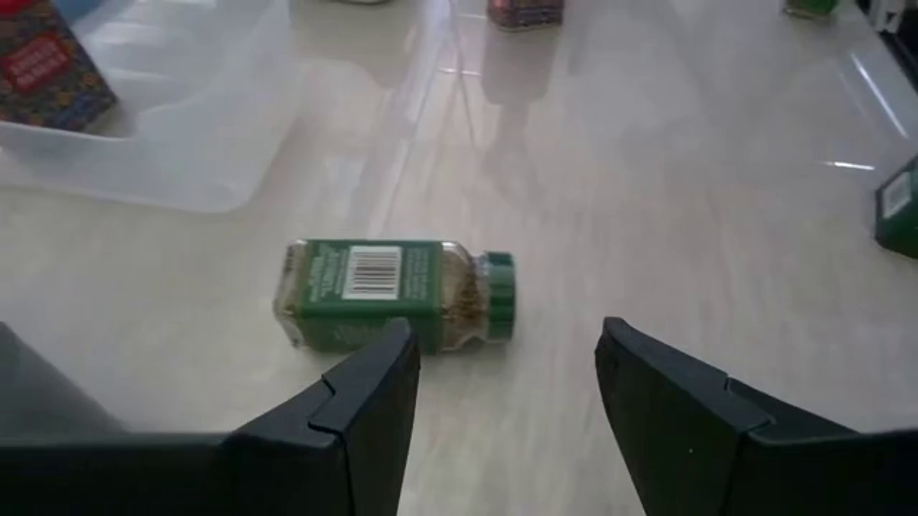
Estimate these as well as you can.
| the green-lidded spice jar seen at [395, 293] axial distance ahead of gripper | 9.2cm. |
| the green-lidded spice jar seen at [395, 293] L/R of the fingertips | Left. |
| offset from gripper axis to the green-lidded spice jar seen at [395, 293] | Left by 4.0cm; down by 2.7cm. |
